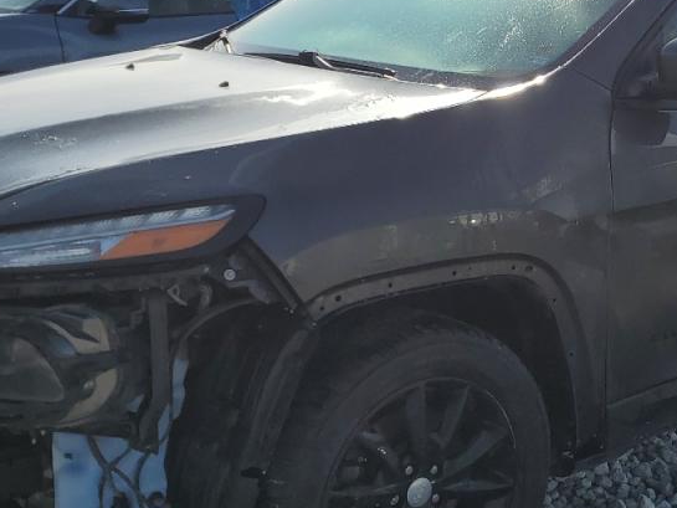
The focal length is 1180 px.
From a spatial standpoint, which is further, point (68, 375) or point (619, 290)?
point (619, 290)

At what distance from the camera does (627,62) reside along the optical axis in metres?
2.98

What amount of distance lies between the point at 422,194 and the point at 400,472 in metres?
0.66

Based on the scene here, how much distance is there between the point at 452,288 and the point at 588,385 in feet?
1.51

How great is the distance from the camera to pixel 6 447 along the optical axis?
2626mm

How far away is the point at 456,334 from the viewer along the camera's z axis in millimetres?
2745

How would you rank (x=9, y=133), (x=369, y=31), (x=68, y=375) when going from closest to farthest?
(x=68, y=375) → (x=9, y=133) → (x=369, y=31)

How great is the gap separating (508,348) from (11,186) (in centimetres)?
120

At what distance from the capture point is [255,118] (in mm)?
2775

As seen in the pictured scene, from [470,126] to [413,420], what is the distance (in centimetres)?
70

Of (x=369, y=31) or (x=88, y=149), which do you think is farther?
(x=369, y=31)

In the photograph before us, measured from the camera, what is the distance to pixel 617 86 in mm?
2945

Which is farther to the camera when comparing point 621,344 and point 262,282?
point 621,344

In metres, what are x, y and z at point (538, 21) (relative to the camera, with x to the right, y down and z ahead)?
(0.54, -0.62, 3.13)

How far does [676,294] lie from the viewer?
3.09m

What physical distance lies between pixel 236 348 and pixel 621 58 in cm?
123

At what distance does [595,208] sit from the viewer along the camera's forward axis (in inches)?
113

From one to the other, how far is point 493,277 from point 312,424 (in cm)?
56

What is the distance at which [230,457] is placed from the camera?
2565mm

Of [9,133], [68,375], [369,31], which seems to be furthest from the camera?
[369,31]

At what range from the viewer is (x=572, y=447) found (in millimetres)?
3083

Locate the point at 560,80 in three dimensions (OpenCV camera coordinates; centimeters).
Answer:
(55, -43, 289)

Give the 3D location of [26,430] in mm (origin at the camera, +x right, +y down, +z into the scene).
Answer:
(-620, 355, 2454)
